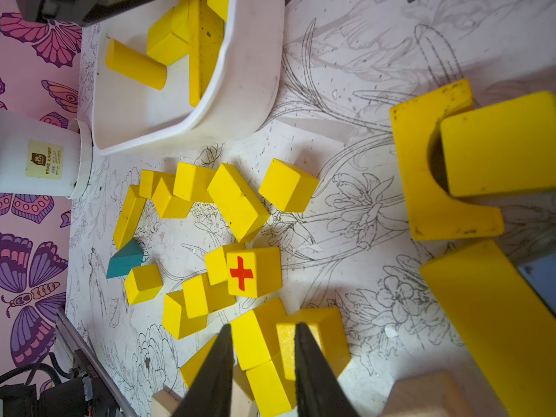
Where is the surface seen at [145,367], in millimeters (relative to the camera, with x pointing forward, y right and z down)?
(297, -173, 193)

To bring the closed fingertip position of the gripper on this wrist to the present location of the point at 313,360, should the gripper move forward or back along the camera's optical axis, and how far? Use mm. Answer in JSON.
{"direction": "back", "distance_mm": 21}

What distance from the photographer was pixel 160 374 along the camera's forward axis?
275mm

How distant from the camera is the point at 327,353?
128 mm

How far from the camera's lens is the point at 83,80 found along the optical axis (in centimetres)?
52.3

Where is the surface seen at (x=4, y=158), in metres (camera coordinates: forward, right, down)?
(0.365, -0.464, -0.078)

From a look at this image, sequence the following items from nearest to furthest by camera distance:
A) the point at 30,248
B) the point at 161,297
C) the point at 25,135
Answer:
the point at 161,297 < the point at 25,135 < the point at 30,248

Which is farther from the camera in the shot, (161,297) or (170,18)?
(161,297)

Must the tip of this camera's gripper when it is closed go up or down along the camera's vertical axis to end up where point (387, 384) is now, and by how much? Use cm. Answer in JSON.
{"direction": "down", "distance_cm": 4.1}

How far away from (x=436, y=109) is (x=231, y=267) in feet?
0.468

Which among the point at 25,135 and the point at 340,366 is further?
the point at 25,135

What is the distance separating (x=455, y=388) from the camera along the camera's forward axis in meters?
0.113

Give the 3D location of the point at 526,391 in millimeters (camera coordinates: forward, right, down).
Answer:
(95, 92, 63)

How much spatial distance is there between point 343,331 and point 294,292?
0.127 ft

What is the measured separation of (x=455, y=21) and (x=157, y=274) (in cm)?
33.0

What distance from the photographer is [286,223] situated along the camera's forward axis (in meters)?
0.178

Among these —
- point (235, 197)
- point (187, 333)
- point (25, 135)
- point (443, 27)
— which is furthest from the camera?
point (25, 135)

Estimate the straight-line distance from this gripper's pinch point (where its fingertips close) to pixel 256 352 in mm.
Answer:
67

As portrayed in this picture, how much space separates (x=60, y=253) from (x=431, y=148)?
817 mm

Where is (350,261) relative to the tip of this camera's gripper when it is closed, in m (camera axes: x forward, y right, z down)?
(0.053, 0.050, -0.019)

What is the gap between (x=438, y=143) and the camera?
0.351ft

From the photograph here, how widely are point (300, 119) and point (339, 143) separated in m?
0.036

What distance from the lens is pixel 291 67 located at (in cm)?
17.9

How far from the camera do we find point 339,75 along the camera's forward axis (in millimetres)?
157

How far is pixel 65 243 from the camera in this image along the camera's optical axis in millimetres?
595

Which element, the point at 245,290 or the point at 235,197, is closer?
the point at 245,290

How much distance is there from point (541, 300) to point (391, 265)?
0.178 feet
